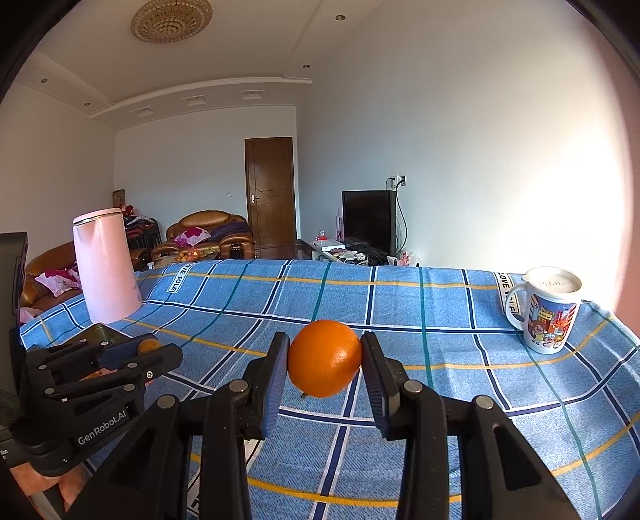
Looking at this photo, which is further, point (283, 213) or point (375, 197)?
point (283, 213)

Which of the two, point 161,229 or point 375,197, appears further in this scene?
point 161,229

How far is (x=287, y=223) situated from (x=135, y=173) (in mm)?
3108

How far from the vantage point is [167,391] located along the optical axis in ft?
0.68

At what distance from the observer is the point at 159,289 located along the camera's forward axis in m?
0.45

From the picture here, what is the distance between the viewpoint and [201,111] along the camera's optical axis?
326.1 cm

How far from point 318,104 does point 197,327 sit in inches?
136.08

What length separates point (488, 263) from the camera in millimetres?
1033

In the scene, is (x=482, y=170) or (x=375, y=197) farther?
(x=375, y=197)

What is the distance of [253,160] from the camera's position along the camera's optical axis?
3.93m

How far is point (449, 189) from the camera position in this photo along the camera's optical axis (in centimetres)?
119.9

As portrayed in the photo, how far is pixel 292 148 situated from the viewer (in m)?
4.09

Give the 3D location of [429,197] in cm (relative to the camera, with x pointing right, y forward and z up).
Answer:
(66.1, 136.4, 48.5)

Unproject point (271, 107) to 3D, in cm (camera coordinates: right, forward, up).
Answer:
(-93.9, 368.8, 309.6)

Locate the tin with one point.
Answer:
(100, 332)

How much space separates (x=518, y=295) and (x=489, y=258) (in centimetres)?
90.7

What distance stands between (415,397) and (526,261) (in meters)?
1.16

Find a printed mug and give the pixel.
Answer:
[550, 313]

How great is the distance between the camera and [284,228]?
4.51m
